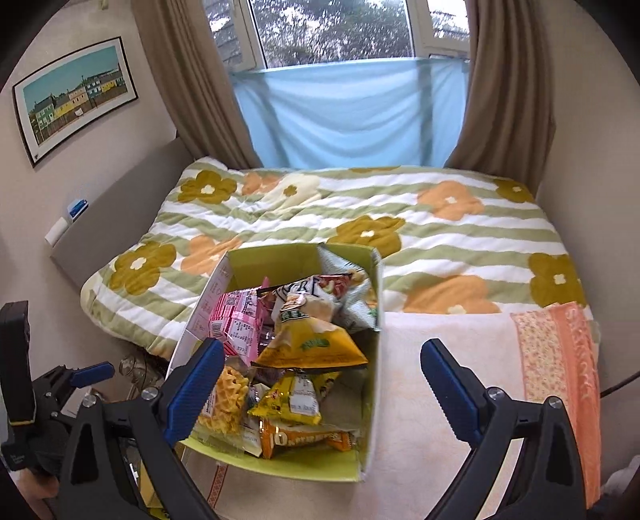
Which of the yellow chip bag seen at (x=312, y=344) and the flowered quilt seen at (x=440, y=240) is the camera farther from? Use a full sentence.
Between the flowered quilt seen at (x=440, y=240) and the yellow chip bag seen at (x=312, y=344), the one that lies farther from the camera is the flowered quilt.

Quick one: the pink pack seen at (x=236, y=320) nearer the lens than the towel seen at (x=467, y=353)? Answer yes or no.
yes

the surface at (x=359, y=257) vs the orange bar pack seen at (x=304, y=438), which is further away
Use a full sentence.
Ranking the surface at (x=359, y=257) and the orange bar pack seen at (x=304, y=438) by depth, the farther comes out as the surface at (x=359, y=257).

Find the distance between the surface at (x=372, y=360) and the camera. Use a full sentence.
In camera coordinates, the surface at (x=372, y=360) has a depth of 254 mm.

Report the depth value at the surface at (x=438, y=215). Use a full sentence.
The surface at (x=438, y=215) has a depth from the camera of 847 mm.

